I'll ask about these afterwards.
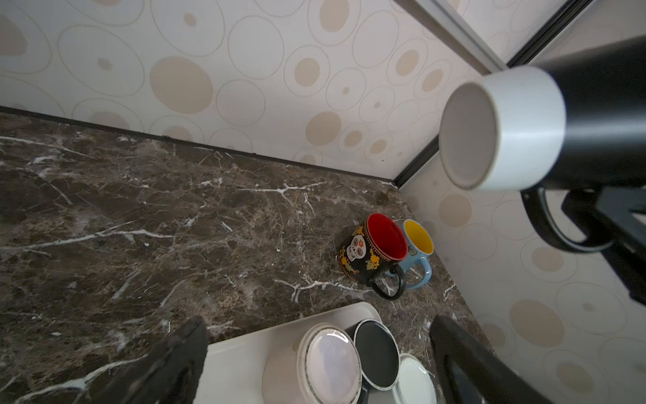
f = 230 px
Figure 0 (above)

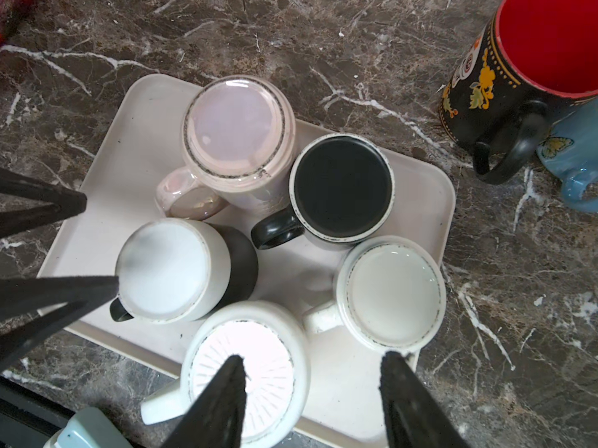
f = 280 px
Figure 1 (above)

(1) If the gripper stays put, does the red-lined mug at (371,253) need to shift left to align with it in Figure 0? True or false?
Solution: true
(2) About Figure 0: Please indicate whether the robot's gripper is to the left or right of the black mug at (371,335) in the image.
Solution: left
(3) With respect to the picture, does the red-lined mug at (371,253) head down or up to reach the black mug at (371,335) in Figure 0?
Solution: down
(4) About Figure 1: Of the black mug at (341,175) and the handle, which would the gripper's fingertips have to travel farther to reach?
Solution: the handle
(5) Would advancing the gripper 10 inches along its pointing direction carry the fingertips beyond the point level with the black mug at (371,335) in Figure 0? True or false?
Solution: true
